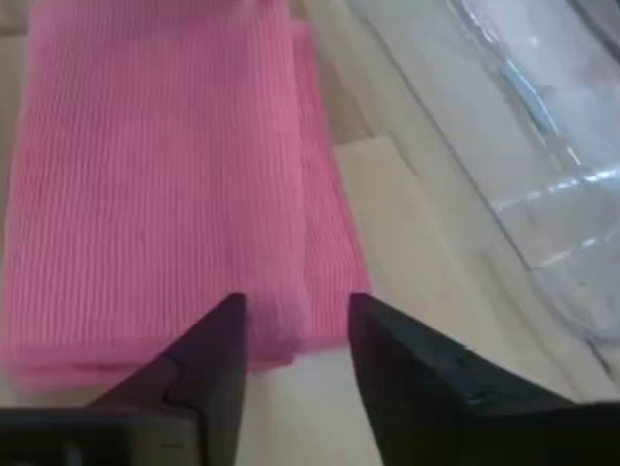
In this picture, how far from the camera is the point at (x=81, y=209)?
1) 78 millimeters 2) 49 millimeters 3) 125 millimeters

3

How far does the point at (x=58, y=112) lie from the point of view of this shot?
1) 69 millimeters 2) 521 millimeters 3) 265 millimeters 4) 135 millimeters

4

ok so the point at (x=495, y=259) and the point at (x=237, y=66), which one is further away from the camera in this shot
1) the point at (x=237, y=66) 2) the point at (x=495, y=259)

2

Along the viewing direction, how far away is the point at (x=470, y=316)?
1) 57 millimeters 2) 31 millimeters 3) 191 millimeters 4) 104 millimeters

3

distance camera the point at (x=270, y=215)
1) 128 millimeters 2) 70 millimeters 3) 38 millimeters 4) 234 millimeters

1

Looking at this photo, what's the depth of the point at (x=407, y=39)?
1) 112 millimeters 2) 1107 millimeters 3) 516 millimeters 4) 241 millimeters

4

